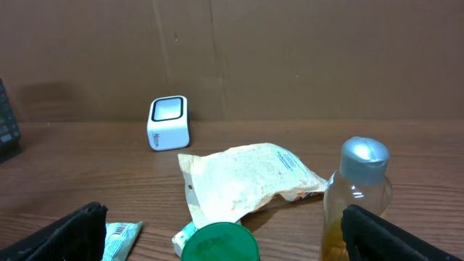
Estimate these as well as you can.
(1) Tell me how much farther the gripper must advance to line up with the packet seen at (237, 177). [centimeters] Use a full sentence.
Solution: The packet seen at (237, 177) lies ahead of the gripper tips, along the gripper axis, by 20.8 centimeters.
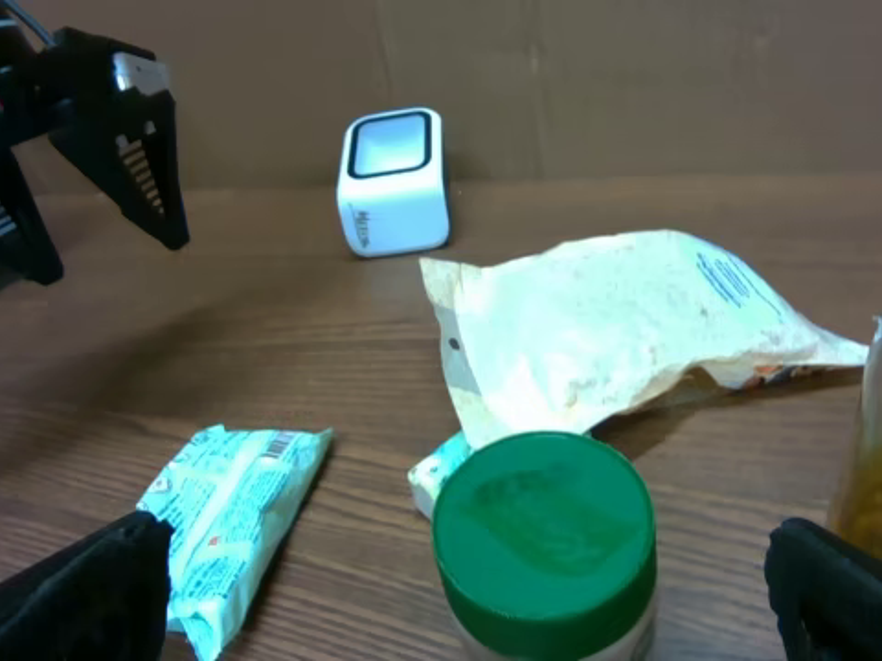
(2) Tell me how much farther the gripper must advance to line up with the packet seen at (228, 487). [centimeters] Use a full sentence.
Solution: The packet seen at (228, 487) lies ahead of the gripper tips, along the gripper axis, by 15.4 centimeters.
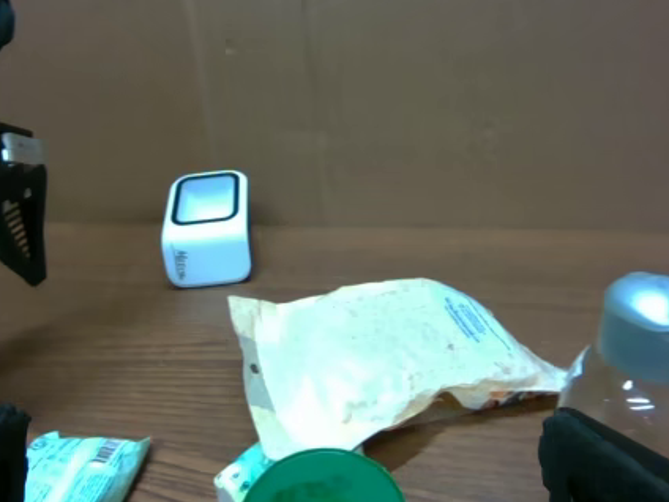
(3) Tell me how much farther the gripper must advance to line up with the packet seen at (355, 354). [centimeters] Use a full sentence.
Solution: The packet seen at (355, 354) lies ahead of the gripper tips, along the gripper axis, by 20.4 centimeters.
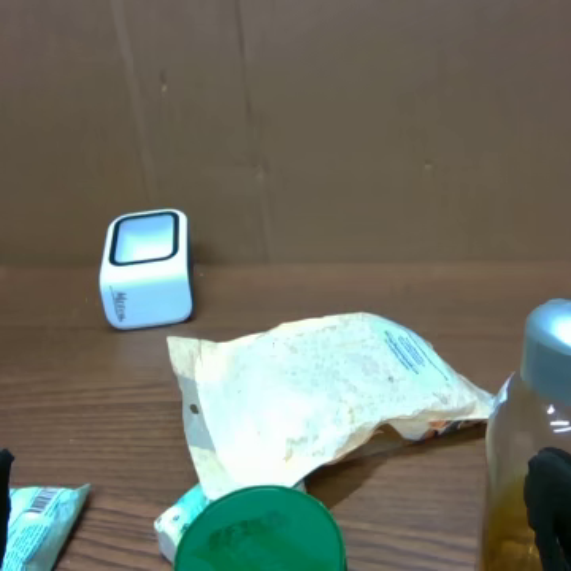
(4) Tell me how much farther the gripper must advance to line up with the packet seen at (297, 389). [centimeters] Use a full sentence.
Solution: The packet seen at (297, 389) lies ahead of the gripper tips, along the gripper axis, by 20.8 centimeters.
